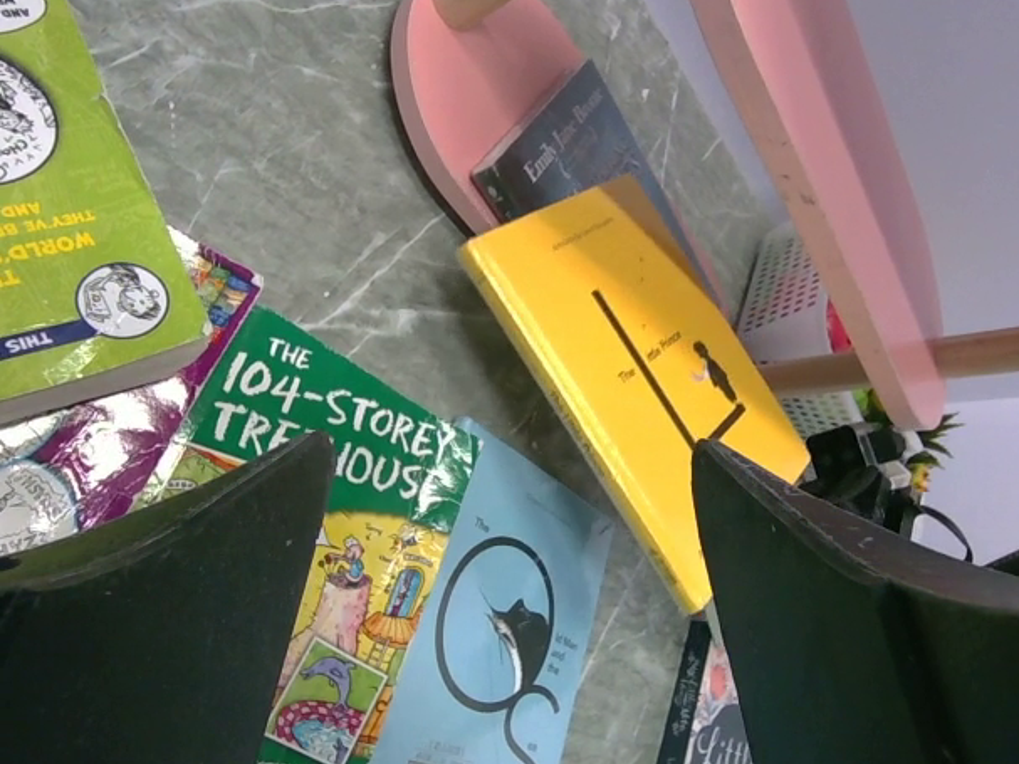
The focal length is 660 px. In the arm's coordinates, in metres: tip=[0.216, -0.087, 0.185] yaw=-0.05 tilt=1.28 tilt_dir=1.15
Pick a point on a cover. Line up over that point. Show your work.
Cover: at (91, 269)
Where the gripper would land: (176, 477)
Error right in the picture ≈ -0.059 m
Error up in the picture ≈ 0.052 m
Picture right, in the arm's axes = (cos(yaw), sin(yaw)) = (cos(-0.05), sin(-0.05)) = (0.999, -0.050)
Picture up, in the arm's axes = (-sin(yaw), cos(yaw)) = (0.050, 0.999)
Move = error right · picture right + error up · picture up = -0.059 · (0.999, -0.050) + 0.052 · (0.050, 0.999) = (-0.056, 0.055) m
Goal = tip + move = (0.216, -0.087) + (-0.056, 0.055) = (0.160, -0.032) m
Length of the move = √((-0.056)² + 0.055²) = 0.078 m
Already lined up (within 0.02 m)? 0.078 ≥ 0.02, so no
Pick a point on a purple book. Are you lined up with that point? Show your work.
Purple book: at (76, 464)
Where the gripper would land: (176, 477)
Error right in the picture ≈ -0.043 m
Error up in the picture ≈ 0.000 m
Picture right, in the arm's axes = (cos(yaw), sin(yaw)) = (cos(-0.05), sin(-0.05)) = (0.999, -0.050)
Picture up, in the arm's axes = (-sin(yaw), cos(yaw)) = (0.050, 0.999)
Move = error right · picture right + error up · picture up = -0.043 · (0.999, -0.050) + 0.000 · (0.050, 0.999) = (-0.043, 0.002) m
Goal = tip + move = (0.216, -0.087) + (-0.043, 0.002) = (0.173, -0.085) m
Length of the move = √((-0.043)² + 0.002²) = 0.043 m
Lined up (within 0.02 m)? 0.043 ≥ 0.02, so no
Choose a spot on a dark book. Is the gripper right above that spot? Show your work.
Dark book: at (573, 145)
Where the gripper would land: (176, 477)
Error right in the picture ≈ 0.185 m
Error up in the picture ≈ 0.214 m
Picture right, in the arm's axes = (cos(yaw), sin(yaw)) = (cos(-0.05), sin(-0.05)) = (0.999, -0.050)
Picture up, in the arm's axes = (-sin(yaw), cos(yaw)) = (0.050, 0.999)
Move = error right · picture right + error up · picture up = 0.185 · (0.999, -0.050) + 0.214 · (0.050, 0.999) = (0.196, 0.205) m
Goal = tip + move = (0.216, -0.087) + (0.196, 0.205) = (0.412, 0.118) m
Length of the move = √(0.196² + 0.205²) = 0.284 m
Lined up (within 0.02 m)? 0.284 ≥ 0.02, so no
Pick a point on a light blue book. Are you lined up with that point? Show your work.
Light blue book: at (482, 699)
Where the gripper would land: (176, 477)
Error right in the picture ≈ 0.160 m
Error up in the picture ≈ -0.106 m
Picture right, in the arm's axes = (cos(yaw), sin(yaw)) = (cos(-0.05), sin(-0.05)) = (0.999, -0.050)
Picture up, in the arm's axes = (-sin(yaw), cos(yaw)) = (0.050, 0.999)
Move = error right · picture right + error up · picture up = 0.160 · (0.999, -0.050) + (-0.106) · (0.050, 0.999) = (0.155, -0.114) m
Goal = tip + move = (0.216, -0.087) + (0.155, -0.114) = (0.371, -0.201) m
Length of the move = √(0.155² + (-0.114)²) = 0.192 m
Lined up (within 0.02 m)? 0.192 ≥ 0.02, so no
